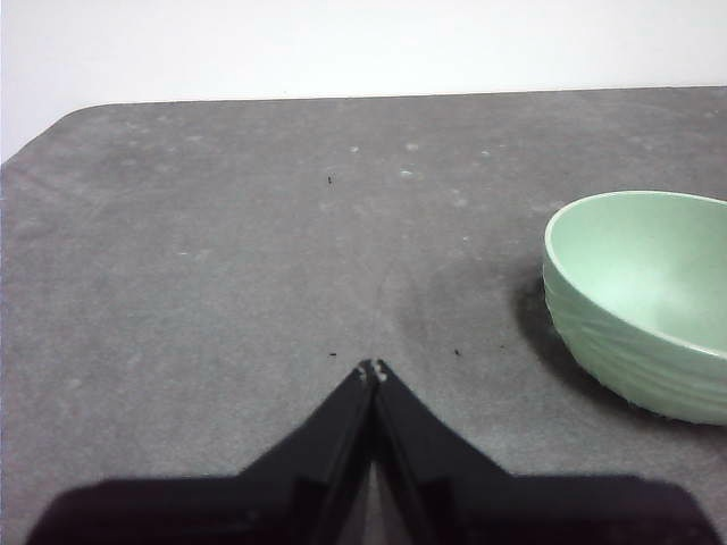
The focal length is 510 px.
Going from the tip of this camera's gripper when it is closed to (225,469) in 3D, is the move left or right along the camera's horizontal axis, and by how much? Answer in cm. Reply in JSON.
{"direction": "left", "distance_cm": 6.9}

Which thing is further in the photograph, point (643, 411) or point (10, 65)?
point (10, 65)

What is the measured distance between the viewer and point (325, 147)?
590 mm

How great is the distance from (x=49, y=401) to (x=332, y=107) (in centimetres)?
54.3

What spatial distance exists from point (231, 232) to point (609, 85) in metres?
0.65

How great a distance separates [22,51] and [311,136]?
16.57 inches

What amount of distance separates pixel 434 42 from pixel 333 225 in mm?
427

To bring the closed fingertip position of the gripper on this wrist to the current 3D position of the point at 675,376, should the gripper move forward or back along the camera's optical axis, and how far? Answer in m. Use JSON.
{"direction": "forward", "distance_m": 0.083}

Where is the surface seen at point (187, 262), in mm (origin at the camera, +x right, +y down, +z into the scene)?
(-139, -8, 390)

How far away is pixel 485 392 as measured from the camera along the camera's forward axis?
0.28 m

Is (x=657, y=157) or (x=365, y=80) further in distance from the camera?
(x=365, y=80)

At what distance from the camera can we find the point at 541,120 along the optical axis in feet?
2.17

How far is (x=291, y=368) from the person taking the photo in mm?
299

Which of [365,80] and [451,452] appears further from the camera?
[365,80]

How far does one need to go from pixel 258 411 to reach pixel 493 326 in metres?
0.15

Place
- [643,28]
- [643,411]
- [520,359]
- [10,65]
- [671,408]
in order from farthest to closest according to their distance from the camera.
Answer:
[643,28], [10,65], [520,359], [643,411], [671,408]

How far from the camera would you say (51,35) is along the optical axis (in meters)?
0.68

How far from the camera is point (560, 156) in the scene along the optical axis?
56.4 centimetres

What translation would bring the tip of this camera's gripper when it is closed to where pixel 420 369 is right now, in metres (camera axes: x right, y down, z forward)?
(0.028, 0.029, 0.166)

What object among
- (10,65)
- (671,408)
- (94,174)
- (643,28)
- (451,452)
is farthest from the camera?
(643,28)

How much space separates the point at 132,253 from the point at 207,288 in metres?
0.08

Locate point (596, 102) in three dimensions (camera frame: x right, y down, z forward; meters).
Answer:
(0.313, -0.238, 0.723)

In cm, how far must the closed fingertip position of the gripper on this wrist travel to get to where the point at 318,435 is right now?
4.2

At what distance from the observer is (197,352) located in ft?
1.02

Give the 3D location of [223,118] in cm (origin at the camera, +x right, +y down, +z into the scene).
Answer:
(-19.5, -20.2, 67.6)

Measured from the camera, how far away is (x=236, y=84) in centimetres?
73.8

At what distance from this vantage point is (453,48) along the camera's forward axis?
0.74 m
